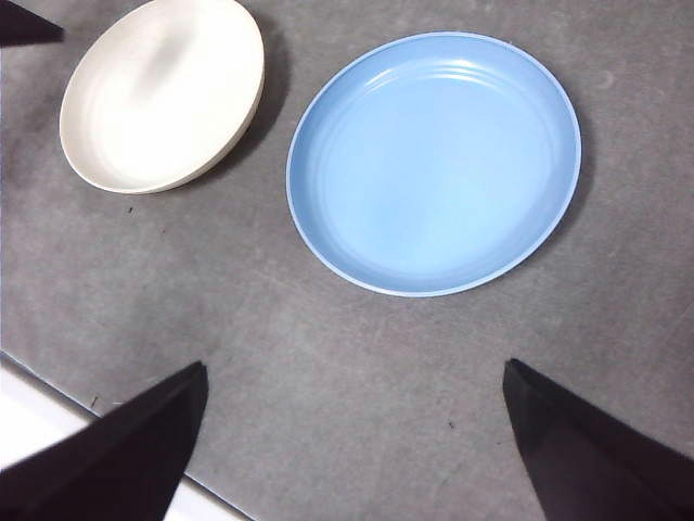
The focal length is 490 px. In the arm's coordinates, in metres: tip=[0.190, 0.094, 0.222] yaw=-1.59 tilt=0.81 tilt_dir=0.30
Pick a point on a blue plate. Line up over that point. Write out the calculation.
Blue plate: at (435, 164)
Spot straight below the gripper: (456, 427)
Error right in the image ≈ -0.001 m
Error up in the image ≈ 0.182 m
Image right, in the arm's axes = (cos(yaw), sin(yaw)) = (cos(-1.59), sin(-1.59)) = (-0.019, -1.000)
Image up, in the arm's axes = (-sin(yaw), cos(yaw)) = (1.000, -0.019)
Move = error right × image right + error up × image up = -0.001 × (-0.019, -1.000) + 0.182 × (1.000, -0.019) = (0.182, -0.002) m
Goal = tip + move = (0.190, 0.094) + (0.182, -0.002) = (0.372, 0.092) m
Length of the move = √(0.182² + (-0.002)²) = 0.182 m
Lined up before the move (within 0.02 m)? 0.182 ≥ 0.02, so no
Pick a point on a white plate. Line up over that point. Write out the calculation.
White plate: at (162, 92)
Spot straight below the gripper: (456, 427)
Error right in the image ≈ -0.241 m
Error up in the image ≈ 0.289 m
Image right, in the arm's axes = (cos(yaw), sin(yaw)) = (cos(-1.59), sin(-1.59)) = (-0.019, -1.000)
Image up, in the arm's axes = (-sin(yaw), cos(yaw)) = (1.000, -0.019)
Move = error right × image right + error up × image up = -0.241 × (-0.019, -1.000) + 0.289 × (1.000, -0.019) = (0.294, 0.236) m
Goal = tip + move = (0.190, 0.094) + (0.294, 0.236) = (0.484, 0.330) m
Length of the move = √(0.294² + 0.236²) = 0.377 m
Lined up before the move (within 0.02 m)? 0.377 ≥ 0.02, so no
